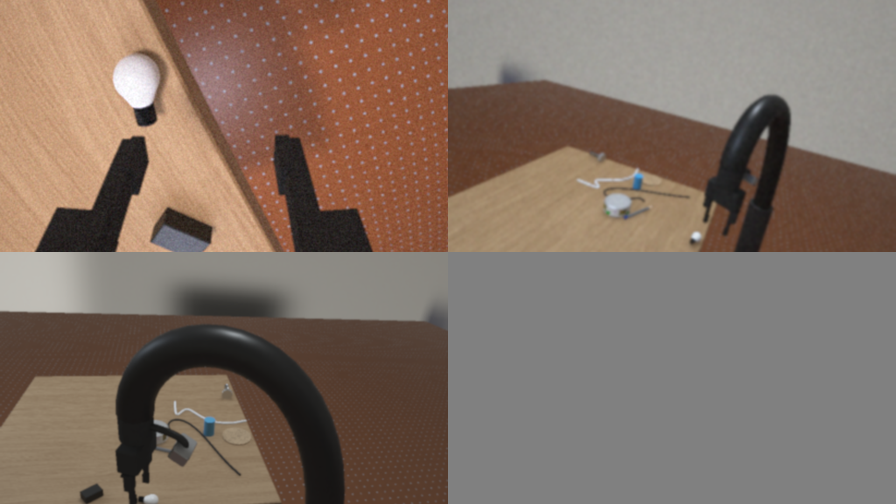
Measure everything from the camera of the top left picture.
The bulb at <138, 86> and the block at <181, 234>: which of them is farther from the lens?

I'd go with the block.

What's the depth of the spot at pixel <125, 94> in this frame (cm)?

Roughly 19.8 cm from the viewpoint.

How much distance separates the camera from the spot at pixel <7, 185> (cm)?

The depth is 27.8 cm.

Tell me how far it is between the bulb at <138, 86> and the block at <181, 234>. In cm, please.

Straight line: 12.7 cm.

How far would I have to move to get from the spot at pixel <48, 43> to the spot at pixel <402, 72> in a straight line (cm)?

Around 119.1 cm, point to point.

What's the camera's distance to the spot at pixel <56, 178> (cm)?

The spot at pixel <56, 178> sits about 26.9 cm away.

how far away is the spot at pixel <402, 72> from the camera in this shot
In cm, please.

That's 113.3 cm.

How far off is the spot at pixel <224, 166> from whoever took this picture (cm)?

I'd estimate 25.5 cm.

